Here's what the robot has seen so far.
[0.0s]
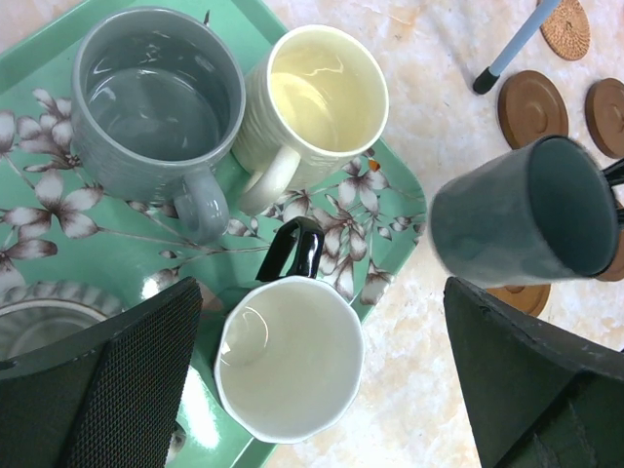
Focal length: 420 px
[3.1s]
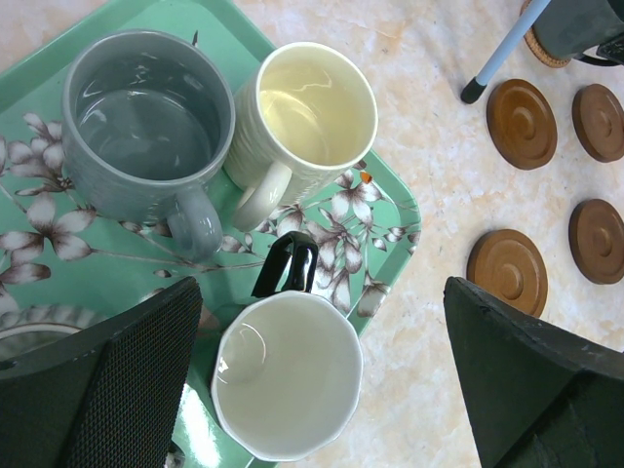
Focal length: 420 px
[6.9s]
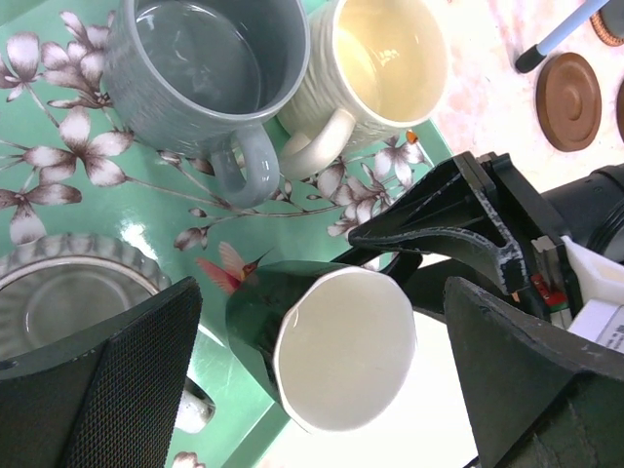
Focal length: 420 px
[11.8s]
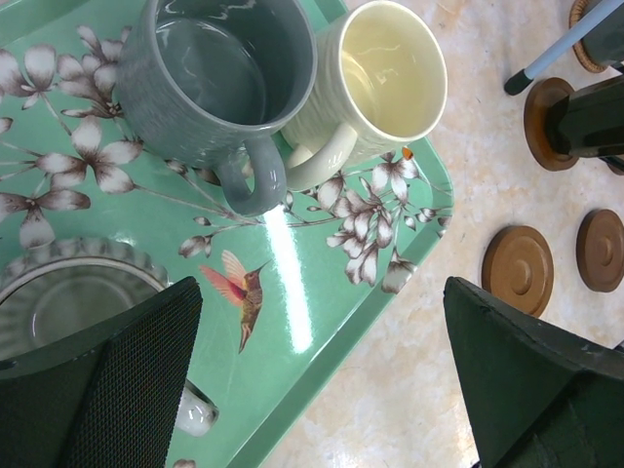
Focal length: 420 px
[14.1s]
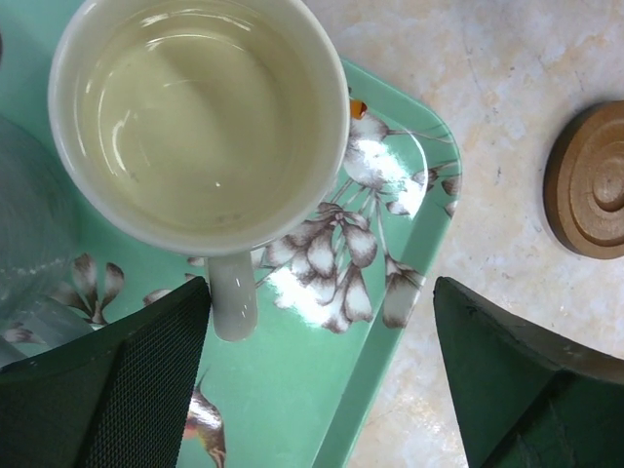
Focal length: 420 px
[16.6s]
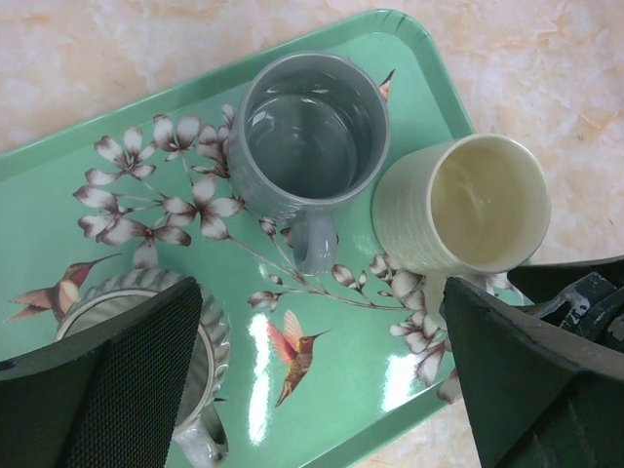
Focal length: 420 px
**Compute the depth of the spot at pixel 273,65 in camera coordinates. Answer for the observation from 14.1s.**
0.145m

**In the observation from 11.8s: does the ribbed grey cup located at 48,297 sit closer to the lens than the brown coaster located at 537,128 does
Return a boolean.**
true

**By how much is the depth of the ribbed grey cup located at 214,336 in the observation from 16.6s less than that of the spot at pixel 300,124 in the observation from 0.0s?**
0.111m

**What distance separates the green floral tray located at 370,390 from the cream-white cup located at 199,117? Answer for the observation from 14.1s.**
0.182m

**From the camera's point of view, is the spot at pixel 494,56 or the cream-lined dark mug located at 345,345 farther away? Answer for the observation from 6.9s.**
the spot at pixel 494,56

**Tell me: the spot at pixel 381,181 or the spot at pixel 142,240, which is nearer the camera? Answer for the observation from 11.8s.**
the spot at pixel 142,240

